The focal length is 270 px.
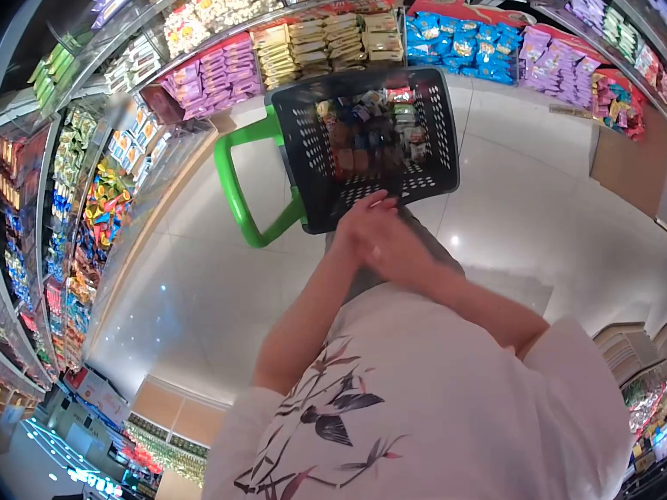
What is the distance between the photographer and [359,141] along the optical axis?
35.35 inches

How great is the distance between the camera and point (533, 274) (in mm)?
1437

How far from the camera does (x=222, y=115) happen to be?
1019 mm

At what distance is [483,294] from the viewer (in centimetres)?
34.0

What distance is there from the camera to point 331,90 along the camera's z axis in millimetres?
733

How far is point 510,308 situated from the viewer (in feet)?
1.071

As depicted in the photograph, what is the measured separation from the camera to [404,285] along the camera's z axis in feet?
1.254

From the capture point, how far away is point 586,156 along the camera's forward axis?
87.1cm

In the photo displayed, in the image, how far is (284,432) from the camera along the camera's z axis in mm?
175

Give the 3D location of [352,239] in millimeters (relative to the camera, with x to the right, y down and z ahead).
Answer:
(28, -15, 391)

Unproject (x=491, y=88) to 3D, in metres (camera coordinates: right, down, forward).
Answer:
(0.689, -0.729, 0.865)
